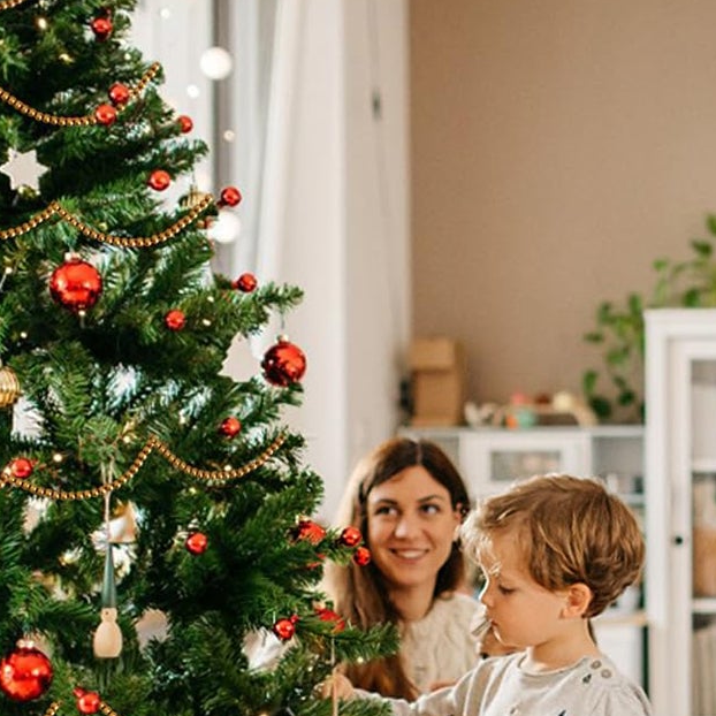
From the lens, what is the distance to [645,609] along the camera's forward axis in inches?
234

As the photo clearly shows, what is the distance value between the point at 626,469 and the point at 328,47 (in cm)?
145

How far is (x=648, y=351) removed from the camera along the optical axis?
5897 millimetres

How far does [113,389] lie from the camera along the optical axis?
2395 mm

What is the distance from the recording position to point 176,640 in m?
2.38

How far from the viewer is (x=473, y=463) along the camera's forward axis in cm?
602

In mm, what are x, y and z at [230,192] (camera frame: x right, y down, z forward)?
(-148, -191, 2498)

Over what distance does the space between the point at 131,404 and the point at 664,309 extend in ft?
12.4

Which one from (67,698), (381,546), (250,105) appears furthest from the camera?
(250,105)

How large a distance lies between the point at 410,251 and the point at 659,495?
3.55ft

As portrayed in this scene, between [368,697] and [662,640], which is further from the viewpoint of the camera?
[662,640]

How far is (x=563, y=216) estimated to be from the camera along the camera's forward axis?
6384 mm

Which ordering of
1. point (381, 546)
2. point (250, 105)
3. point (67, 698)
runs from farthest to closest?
point (250, 105), point (381, 546), point (67, 698)

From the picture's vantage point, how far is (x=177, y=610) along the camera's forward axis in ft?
7.92

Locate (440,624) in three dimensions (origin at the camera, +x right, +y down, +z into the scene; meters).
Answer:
(0.13, 0.41, 3.29)

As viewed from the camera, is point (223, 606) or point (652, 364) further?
point (652, 364)

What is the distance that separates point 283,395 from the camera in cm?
249

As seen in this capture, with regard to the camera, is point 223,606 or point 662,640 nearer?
point 223,606

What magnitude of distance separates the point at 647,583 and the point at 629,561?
3.37m

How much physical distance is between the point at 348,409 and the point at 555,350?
2.84ft

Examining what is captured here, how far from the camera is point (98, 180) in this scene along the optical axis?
2460 mm

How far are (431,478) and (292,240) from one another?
252cm

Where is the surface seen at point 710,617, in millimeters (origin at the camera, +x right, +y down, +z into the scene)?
(972, 717, 5944)
